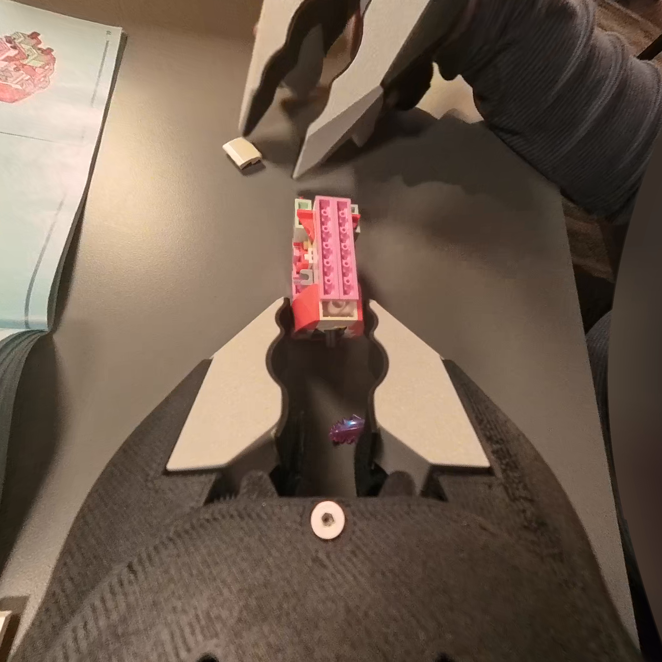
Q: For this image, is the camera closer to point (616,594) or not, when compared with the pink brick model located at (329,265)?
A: no
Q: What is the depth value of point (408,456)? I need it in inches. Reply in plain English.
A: Point (408,456) lies at roughly 2.6 in from the camera.
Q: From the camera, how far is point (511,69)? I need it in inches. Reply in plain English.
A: Point (511,69) is at a depth of 8.2 in.
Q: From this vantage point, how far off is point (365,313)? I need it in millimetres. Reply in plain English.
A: In camera coordinates, point (365,313) has a depth of 130 mm.
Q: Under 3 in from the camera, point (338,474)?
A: no
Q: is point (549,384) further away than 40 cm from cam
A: no
